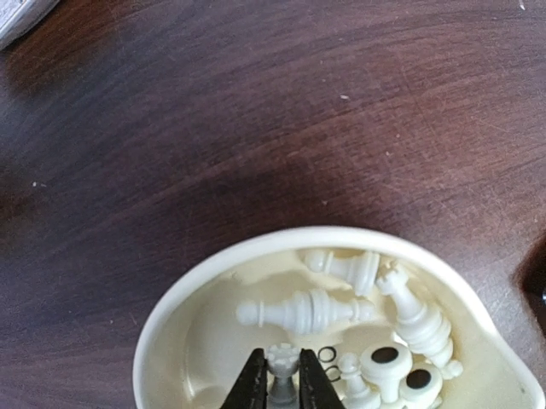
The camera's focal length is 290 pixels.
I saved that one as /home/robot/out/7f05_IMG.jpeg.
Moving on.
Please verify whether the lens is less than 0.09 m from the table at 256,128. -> No
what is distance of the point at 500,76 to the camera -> 0.103 m
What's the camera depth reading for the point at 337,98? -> 0.110 m
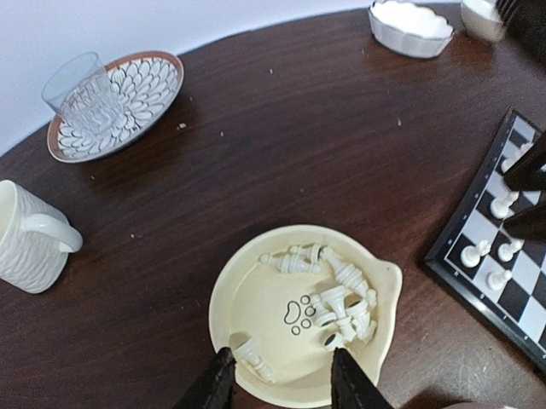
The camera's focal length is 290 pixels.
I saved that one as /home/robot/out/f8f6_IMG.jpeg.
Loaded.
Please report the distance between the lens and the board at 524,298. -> 0.184 m
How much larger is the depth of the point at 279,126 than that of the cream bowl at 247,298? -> 0.091 m
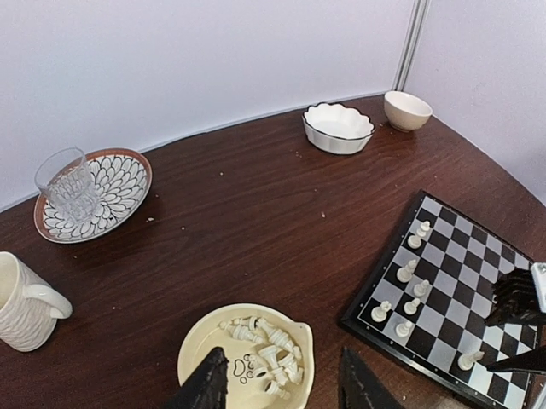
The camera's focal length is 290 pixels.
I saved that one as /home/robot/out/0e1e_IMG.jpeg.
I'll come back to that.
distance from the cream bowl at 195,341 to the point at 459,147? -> 0.685 m
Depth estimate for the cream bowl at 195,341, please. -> 0.257 m
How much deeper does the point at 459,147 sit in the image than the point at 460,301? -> 0.288 m
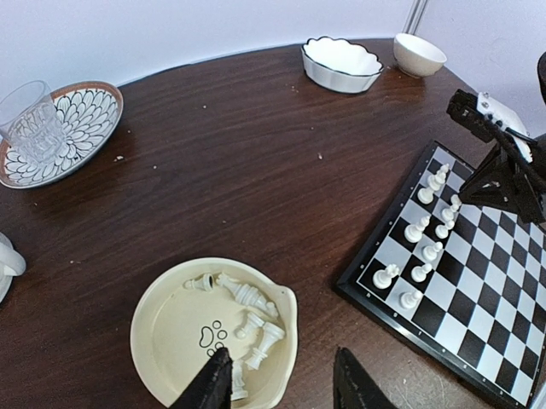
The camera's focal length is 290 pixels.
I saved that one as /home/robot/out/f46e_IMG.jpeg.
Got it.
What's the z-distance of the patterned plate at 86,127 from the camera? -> 0.329 m
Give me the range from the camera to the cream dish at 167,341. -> 0.209 m
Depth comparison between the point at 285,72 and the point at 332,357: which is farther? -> The point at 285,72
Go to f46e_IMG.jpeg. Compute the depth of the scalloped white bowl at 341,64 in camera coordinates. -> 0.470 m
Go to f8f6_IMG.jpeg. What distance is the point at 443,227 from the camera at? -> 0.239 m
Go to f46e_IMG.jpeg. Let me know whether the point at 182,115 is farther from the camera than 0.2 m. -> Yes
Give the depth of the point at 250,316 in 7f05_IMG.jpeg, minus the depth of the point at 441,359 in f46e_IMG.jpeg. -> -0.118 m
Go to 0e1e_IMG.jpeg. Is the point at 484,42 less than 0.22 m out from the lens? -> No
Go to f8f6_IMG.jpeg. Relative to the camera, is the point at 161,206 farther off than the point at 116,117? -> No
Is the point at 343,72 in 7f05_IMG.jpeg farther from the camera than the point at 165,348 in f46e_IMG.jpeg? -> No
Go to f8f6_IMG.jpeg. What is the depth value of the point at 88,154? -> 0.293 m
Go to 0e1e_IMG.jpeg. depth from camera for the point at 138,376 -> 0.245 m
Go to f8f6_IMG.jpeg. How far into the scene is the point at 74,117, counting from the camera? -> 0.264 m
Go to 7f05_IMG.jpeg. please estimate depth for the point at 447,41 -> 0.106 m
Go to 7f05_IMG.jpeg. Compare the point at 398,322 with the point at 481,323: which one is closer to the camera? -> The point at 481,323
